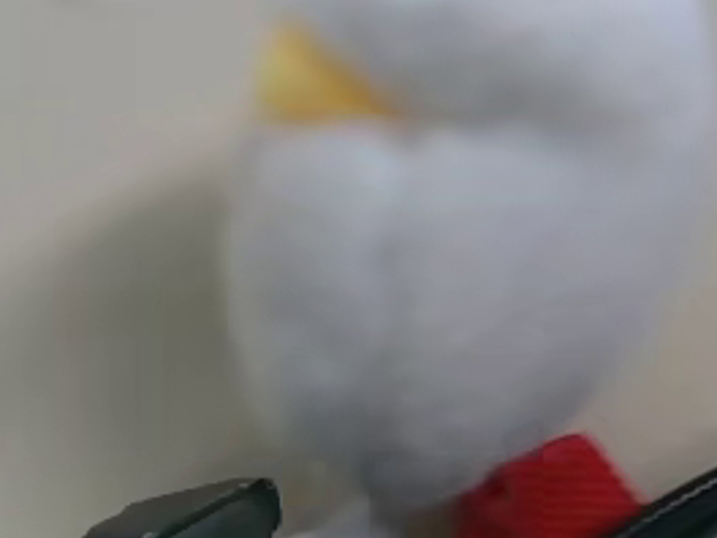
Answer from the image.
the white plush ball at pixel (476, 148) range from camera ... 8.6 centimetres.
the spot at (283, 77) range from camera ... 9.2 centimetres.
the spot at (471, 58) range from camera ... 8.5 centimetres.
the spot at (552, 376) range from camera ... 9.6 centimetres.
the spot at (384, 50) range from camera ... 8.7 centimetres.
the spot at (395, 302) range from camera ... 8.7 centimetres.
